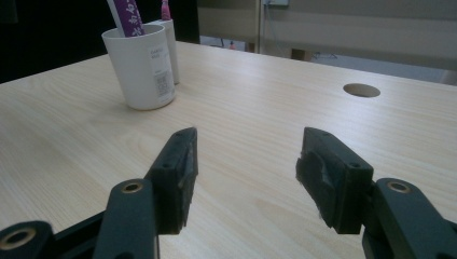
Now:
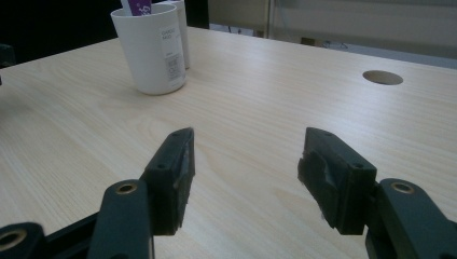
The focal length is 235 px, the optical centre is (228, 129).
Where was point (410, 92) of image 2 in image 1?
[385, 104]
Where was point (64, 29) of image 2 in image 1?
[57, 44]
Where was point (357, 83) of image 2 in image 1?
[337, 96]
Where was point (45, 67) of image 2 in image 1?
[38, 83]
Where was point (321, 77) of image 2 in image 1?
[304, 90]
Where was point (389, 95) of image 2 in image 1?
[367, 107]
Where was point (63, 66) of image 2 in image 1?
[55, 82]
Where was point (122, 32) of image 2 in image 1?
[113, 53]
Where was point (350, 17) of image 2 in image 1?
[337, 30]
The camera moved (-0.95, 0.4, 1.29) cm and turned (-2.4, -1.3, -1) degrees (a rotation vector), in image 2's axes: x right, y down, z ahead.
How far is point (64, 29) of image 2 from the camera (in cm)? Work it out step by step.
Match in image 1: (57, 44)
Lens distortion: small
With the camera's turn undone = (57, 44) rotated by (2.4, 1.3, 1) degrees = (64, 31)
Disparity in y = 31 − 29 = 2 px, too small to triangulate
Estimated depth ≈ 87.1 cm
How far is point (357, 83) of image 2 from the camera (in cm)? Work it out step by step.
Match in image 1: (337, 96)
Lens distortion: small
With the camera's turn undone = (337, 96) rotated by (2.4, 1.3, 1) degrees = (345, 87)
Disparity in x = 345 − 357 = -12 px
Pixels from centre = 345 − 228 = 117 px
Depth = (focal length × move right − pixels from centre × move ahead) / disparity = (235 × (-0.95) − 117 × 1.29) / (-12) = (-223.25 − 150.93) / (-12) = -374.18 / (-12) = 31.2 cm
